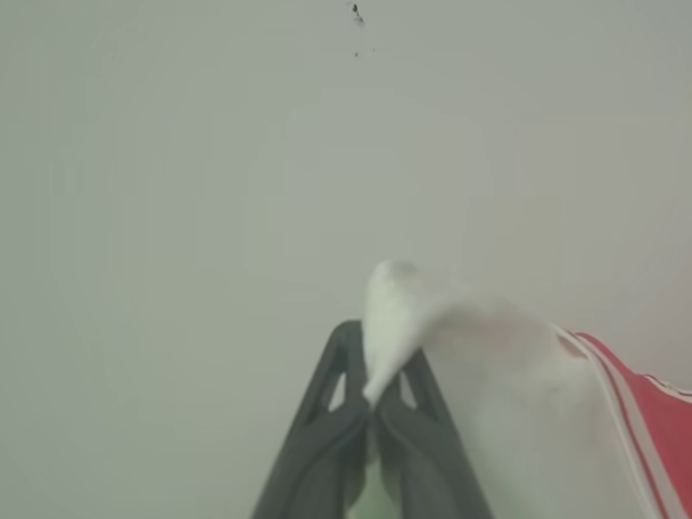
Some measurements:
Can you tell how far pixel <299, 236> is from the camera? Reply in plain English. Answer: The picture puts pixel <299, 236> at a depth of 35.6 cm.
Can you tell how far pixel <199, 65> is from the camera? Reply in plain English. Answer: The picture puts pixel <199, 65> at a depth of 33.4 cm.
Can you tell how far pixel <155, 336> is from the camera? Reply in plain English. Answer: The picture puts pixel <155, 336> at a depth of 35.4 cm.
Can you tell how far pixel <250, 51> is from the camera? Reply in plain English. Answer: The picture puts pixel <250, 51> at a depth of 33.6 cm.
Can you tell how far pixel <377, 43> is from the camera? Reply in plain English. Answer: The picture puts pixel <377, 43> at a depth of 34.4 cm.
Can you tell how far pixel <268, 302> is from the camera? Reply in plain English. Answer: The picture puts pixel <268, 302> at a depth of 36.2 cm.
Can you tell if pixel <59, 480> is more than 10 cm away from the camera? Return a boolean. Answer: true
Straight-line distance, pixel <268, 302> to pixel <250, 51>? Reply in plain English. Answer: Taking depth into account, pixel <268, 302> and pixel <250, 51> are 15.1 cm apart.
